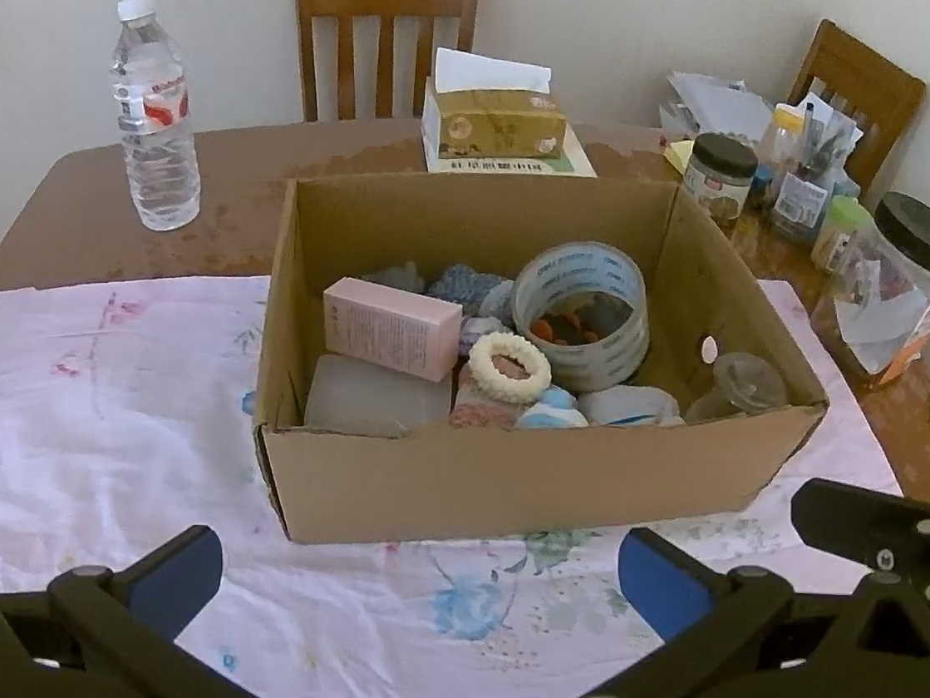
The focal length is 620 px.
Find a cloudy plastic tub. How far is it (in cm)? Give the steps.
Position in the image: (377, 399)
Endpoints: (309, 391), (450, 405)
Size in the image = sqrt((450 - 309)^2 + (405 - 391)^2) = 142 px
True size: about 8.3 cm
Distance = focal length * true size / size in the image = 620 * 8.3 / 142 = 36.2 cm
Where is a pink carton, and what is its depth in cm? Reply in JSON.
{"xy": [391, 327], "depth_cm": 35.5}
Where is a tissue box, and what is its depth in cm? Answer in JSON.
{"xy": [494, 122], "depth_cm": 56.3}
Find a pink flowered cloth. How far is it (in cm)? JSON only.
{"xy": [94, 426], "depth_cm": 37.5}
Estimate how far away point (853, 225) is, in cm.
49.4
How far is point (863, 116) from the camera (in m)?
1.03
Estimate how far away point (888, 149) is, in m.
0.99
